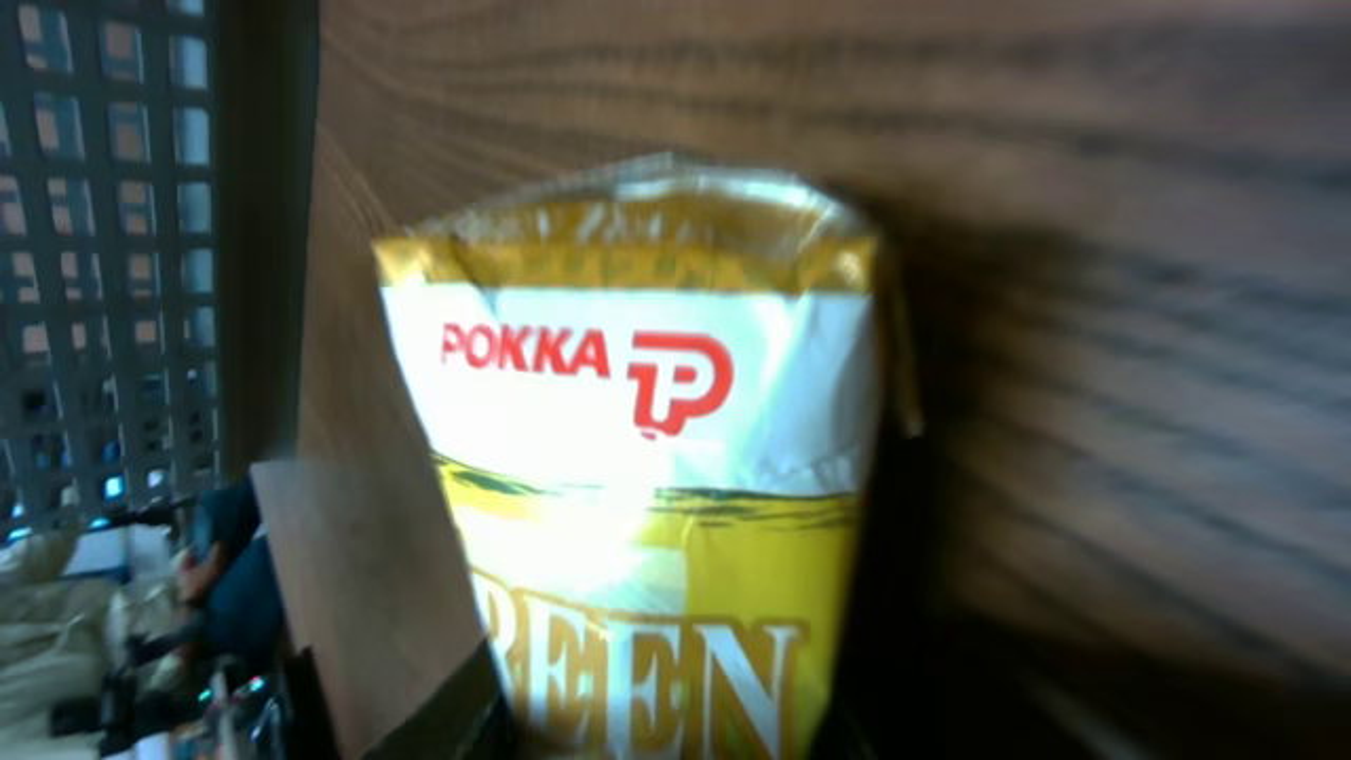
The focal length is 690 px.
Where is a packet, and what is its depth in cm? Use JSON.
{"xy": [630, 313], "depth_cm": 5.6}
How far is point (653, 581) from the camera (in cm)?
5.9
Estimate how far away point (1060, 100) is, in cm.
7.4
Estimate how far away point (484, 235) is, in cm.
5.9
